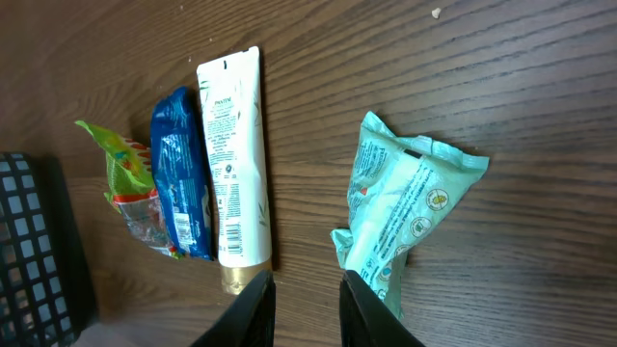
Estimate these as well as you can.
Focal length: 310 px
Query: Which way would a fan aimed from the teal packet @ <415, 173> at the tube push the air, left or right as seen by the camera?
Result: Left.
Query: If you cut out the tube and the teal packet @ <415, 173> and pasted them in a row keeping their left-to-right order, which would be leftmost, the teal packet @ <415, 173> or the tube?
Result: The tube.
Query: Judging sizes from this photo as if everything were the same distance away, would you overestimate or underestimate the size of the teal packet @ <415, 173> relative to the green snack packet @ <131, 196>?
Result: Overestimate.
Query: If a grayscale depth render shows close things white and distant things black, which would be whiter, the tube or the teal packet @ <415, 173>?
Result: The teal packet.
